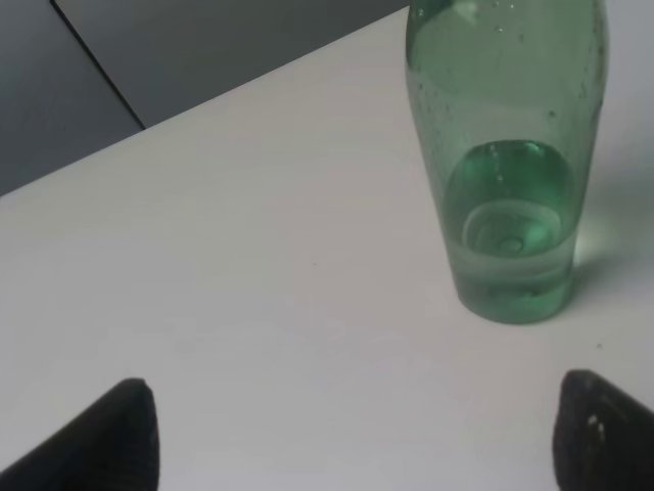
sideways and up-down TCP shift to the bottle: right 0.049 m, up 0.051 m
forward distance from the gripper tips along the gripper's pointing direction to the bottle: 0.089 m
